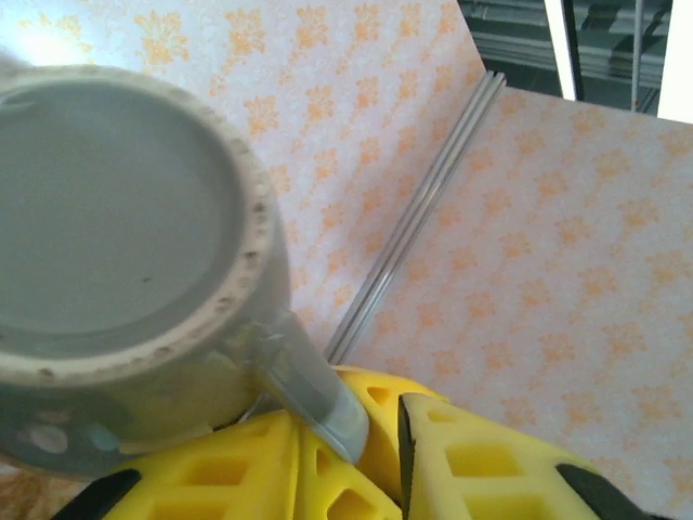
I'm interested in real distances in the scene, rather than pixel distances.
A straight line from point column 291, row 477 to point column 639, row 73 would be 127.3 inches long.
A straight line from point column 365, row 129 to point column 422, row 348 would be 16.2 inches long.
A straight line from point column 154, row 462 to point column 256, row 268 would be 1.4 inches long.
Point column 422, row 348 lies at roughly 31.6 inches from the camera.
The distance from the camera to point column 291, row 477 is 3.3 inches.
